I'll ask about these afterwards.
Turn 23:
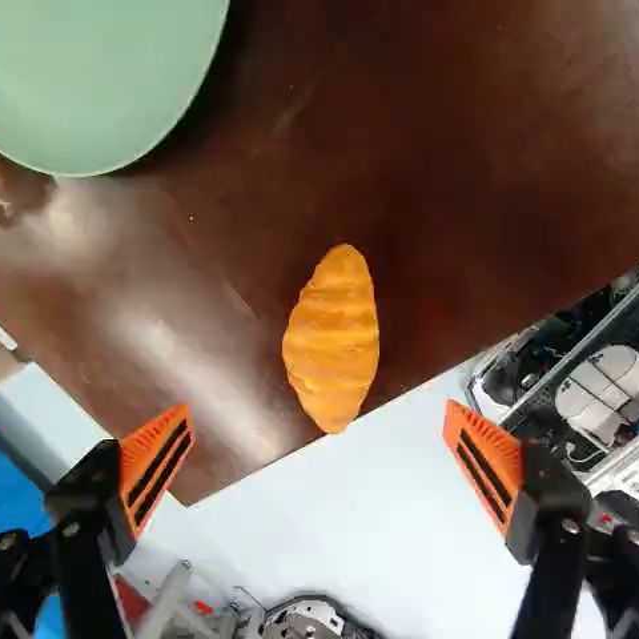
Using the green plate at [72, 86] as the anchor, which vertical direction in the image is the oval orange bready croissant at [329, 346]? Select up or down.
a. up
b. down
b.
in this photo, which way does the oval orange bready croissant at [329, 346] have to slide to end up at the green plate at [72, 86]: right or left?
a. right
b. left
b.
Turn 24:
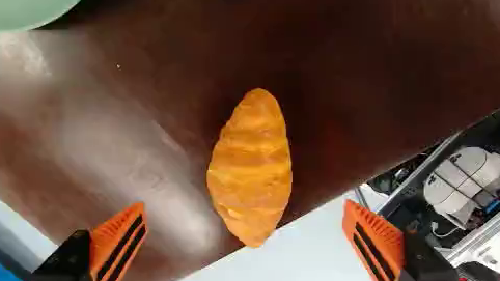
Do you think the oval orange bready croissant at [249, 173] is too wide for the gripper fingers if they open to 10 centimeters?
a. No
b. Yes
a.
